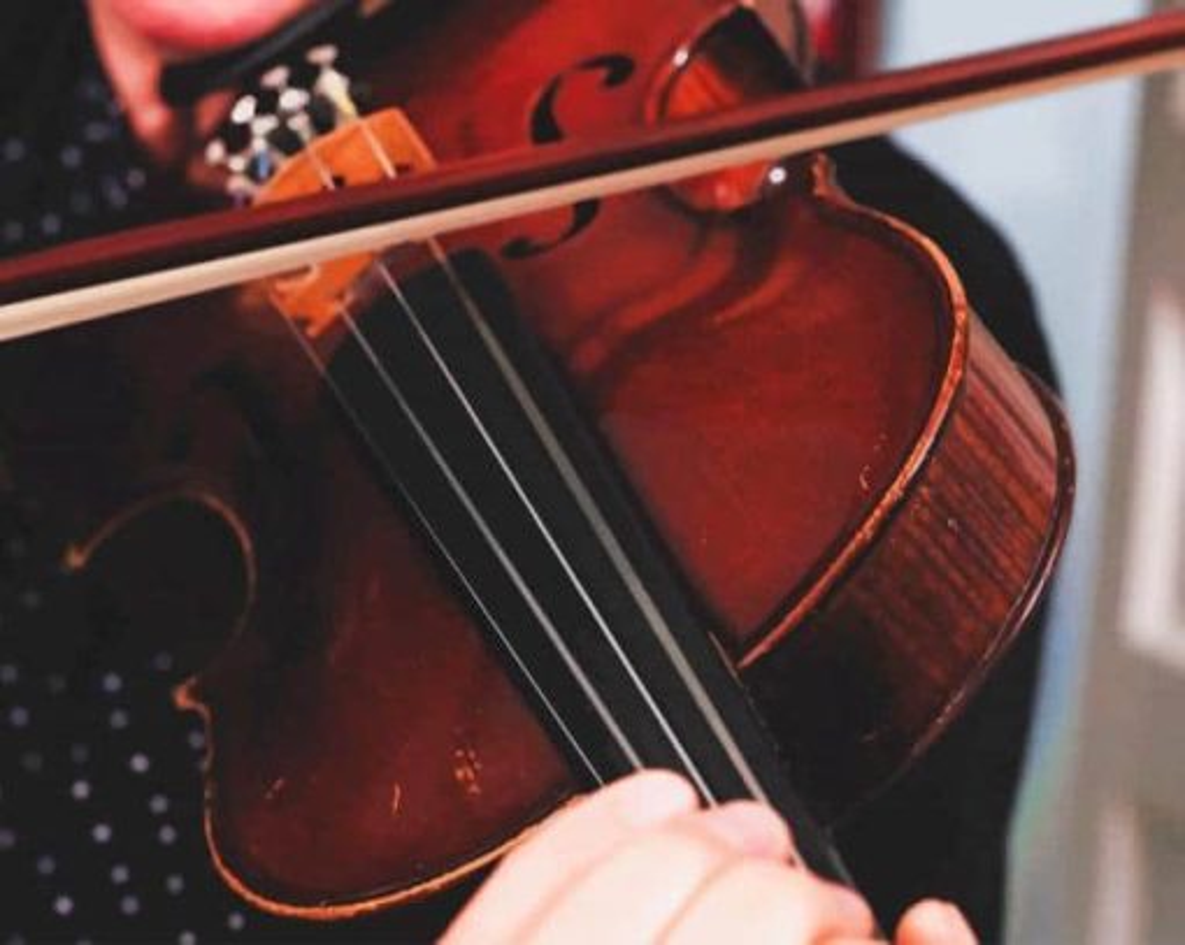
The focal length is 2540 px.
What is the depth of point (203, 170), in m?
0.691
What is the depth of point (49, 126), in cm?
71.2
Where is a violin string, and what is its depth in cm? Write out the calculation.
Pixel: (586, 509)
Endpoints: (354, 119), (753, 797)
Size in pixels = sqrt((753 - 354)^2 + (797 - 119)^2) = 787 px
True size: about 19.0 cm
Depth = focal length * true size / size in pixels = 2540 * 19.0 / 787 = 61.3 cm
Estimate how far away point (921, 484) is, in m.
0.580
